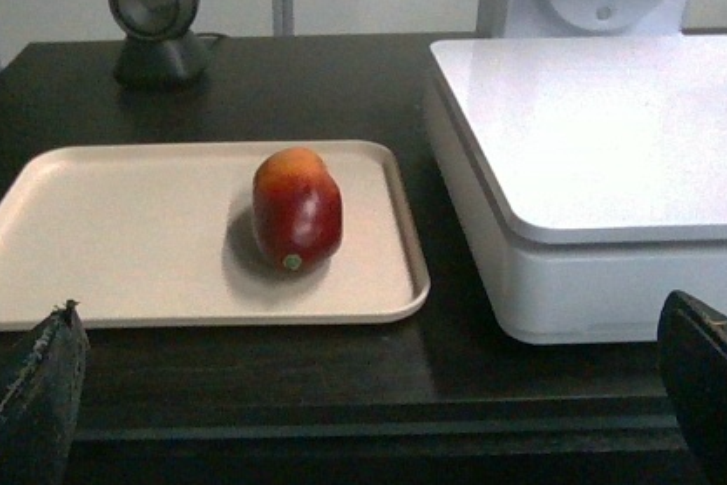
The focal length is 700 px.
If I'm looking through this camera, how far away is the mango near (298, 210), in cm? Its depth is about 43.1 cm.
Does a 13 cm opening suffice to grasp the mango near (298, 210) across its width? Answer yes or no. Yes.
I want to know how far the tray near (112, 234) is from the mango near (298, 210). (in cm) approx 15.0 cm
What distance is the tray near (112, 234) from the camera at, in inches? 19.6 in, roughly.
